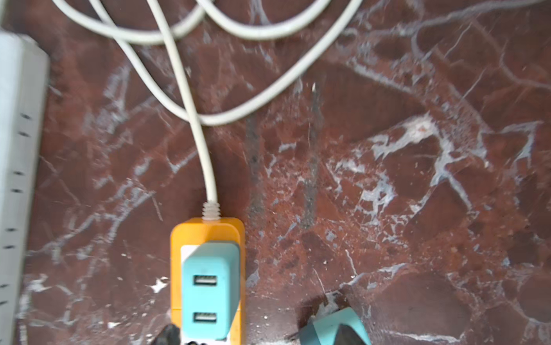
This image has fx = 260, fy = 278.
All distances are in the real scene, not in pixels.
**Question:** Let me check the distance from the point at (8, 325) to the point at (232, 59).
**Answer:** 27.3 cm

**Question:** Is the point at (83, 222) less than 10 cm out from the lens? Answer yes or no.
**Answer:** No

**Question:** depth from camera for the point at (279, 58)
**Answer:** 21.8 cm

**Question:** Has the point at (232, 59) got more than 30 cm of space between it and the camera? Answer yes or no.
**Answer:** No

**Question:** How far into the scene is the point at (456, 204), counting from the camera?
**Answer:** 21.5 cm

